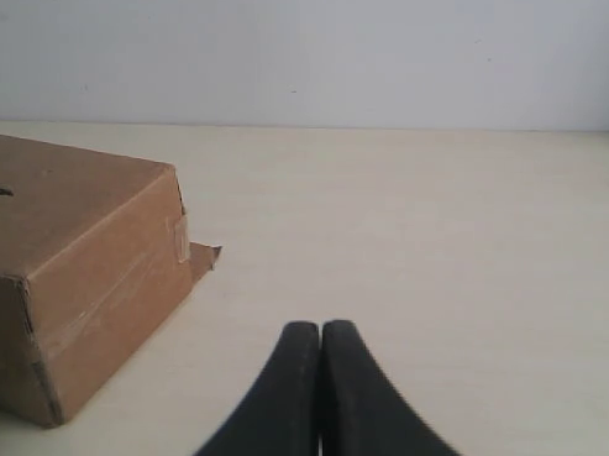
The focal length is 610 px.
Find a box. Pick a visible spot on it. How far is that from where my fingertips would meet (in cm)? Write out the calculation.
Where the fingertips would meet: at (322, 368), depth ≈ 12.0 cm
Box: at (46, 260), depth ≈ 30.6 cm
Forward = object depth − fingertip depth = 30.6 − 12.0 = 18.6 cm
Right of the fingertips ≈ -13.5 cm
Down from the fingertips ≈ -0.2 cm
Straight-line distance = √(forward² + right² + down²) = √(18.6² + (-13.5)² + (-0.2)²) = 23.0 cm
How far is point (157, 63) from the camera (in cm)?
68.5
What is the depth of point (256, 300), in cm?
43.5
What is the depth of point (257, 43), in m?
0.659
